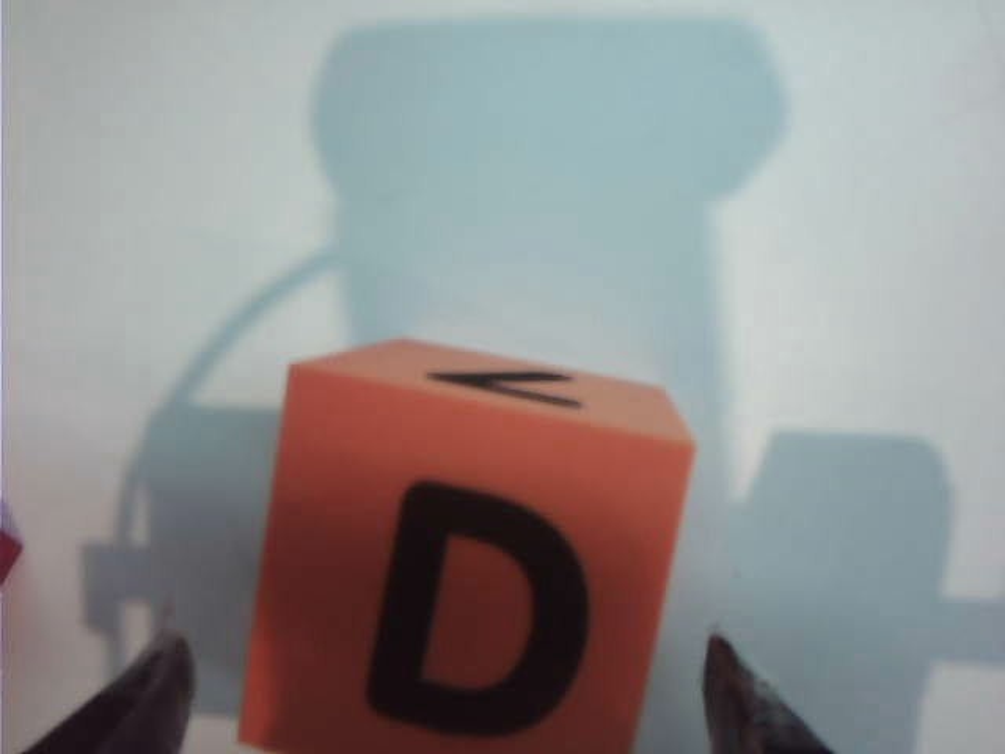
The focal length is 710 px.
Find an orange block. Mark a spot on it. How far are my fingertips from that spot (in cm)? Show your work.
Where the fingertips would meet: at (444, 652), depth ≈ 9.6 cm
Orange block: at (476, 511), depth ≈ 8.7 cm
Forward = object depth - fingertip depth = 8.7 - 9.6 = -0.9 cm
Right of the fingertips ≈ 0.5 cm
Down from the fingertips ≈ -2.0 cm
Distance = √(forward² + right² + down²) = √((-0.9)² + 0.5² + (-2.0)²) = 2.2 cm
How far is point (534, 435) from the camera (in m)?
0.085
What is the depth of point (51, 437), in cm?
15.1
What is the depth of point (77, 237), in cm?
14.6
